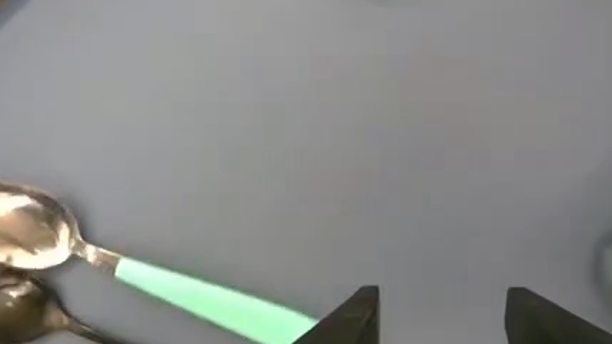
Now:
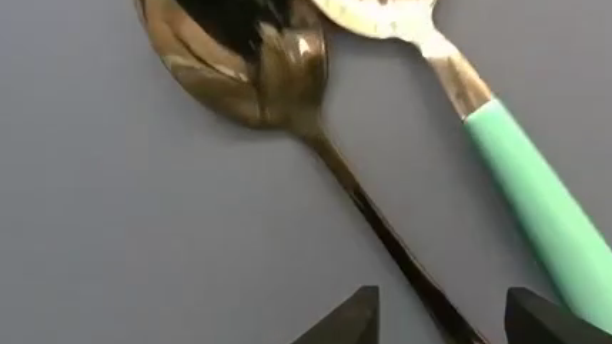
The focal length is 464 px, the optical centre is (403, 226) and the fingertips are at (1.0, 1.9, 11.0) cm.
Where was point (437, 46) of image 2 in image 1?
[88, 249]
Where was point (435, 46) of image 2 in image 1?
[88, 251]
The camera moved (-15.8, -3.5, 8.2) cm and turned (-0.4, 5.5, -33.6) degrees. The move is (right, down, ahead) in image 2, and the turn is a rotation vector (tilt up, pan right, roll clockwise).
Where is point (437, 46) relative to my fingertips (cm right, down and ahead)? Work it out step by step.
Same point in image 1: (88, 249)
Lens distortion: small
Without the rotation = (88, 249) rotated by (0.4, -5.5, 33.6) degrees = (65, 43)
Shift in x = 65 - 437 = -372 px
Pixels from centre = 65 - 403 = -338 px
Depth = (focal length · move right - pixels from centre · move ahead) / shift = (464 · (-15.8) - (-338) · 8.2) / (-372) = (-7331.2 - (-2771.6)) / (-372) = -4559.6 / (-372) = 12.3 cm
Right of the camera = (x - centre x) · depth / focal length = (437 - 403) · 12.3 / 464 = 0.9 cm
Down from the camera = (y - centre y) · depth / focal length = (46 - 226) · 12.3 / 464 = -4.8 cm
Offset = (right, down, depth) - fingertips = (0.9, -4.8, 12.3) - (1.0, 1.9, 11.0) = (-0.1, -6.7, 1.3) cm
Is that point where the fingertips would close? no
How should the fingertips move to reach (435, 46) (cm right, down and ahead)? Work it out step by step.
Same point in image 1: (88, 251)
Lens distortion: small
Without the rotation = (88, 251) rotated by (0.4, -5.5, 33.6) degrees = (64, 45)
Shift in x = 64 - 435 = -371 px
Pixels from centre = 64 - 403 = -339 px
Depth = (focal length · move right - pixels from centre · move ahead) / shift = (464 · (-15.8) - (-339) · 8.2) / (-371) = (-7331.2 - (-2779.8)) / (-371) = -4551.4 / (-371) = 12.3 cm
Right of the camera = (x - centre x) · depth / focal length = (435 - 403) · 12.3 / 464 = 0.8 cm
Down from the camera = (y - centre y) · depth / focal length = (46 - 226) · 12.3 / 464 = -4.8 cm
Offset = (right, down, depth) - fingertips = (0.8, -4.8, 12.3) - (1.0, 1.9, 11.0) = (-0.2, -6.7, 1.3) cm
Is that point where the fingertips would close? no
